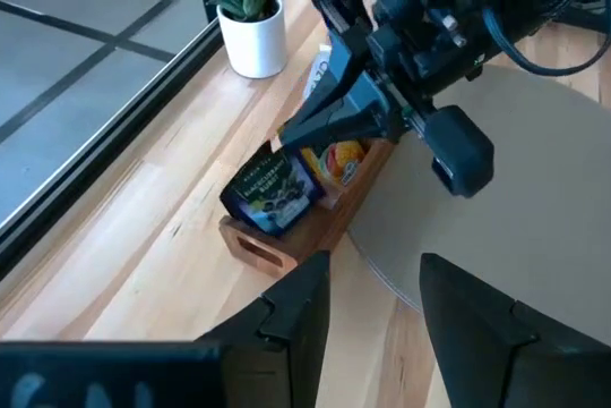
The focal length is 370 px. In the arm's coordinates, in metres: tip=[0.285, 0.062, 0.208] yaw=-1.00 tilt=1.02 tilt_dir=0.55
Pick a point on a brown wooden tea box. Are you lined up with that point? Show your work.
Brown wooden tea box: pixel (316, 231)
Where the gripper would land if it went straight down: (352, 404)
Gap right in the picture ≈ -0.032 m
Gap up in the picture ≈ 0.117 m
Picture right, in the arm's axes = (cos(yaw), sin(yaw)) = (cos(-1.00), sin(-1.00)) = (0.540, -0.841)
Picture up, in the arm's axes = (-sin(yaw), cos(yaw)) = (0.841, 0.540)
Move = gap right × picture right + gap up × picture up = -0.032 × (0.540, -0.841) + 0.117 × (0.841, 0.540) = (0.081, 0.090) m
Target = tip + move = (0.285, 0.062) + (0.081, 0.090) = (0.366, 0.152) m
Length of the move = √(0.081² + 0.090²) = 0.121 m
Lined up (within 0.02 m)? 0.121 ≥ 0.02, so no
